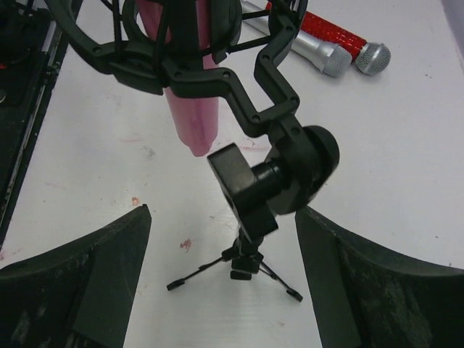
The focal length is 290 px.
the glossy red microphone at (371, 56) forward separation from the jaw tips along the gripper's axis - 36 cm
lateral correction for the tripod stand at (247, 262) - Right
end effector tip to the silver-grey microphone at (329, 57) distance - 40 cm
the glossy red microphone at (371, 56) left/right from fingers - Right: 23 cm
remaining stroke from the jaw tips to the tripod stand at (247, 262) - 1 cm
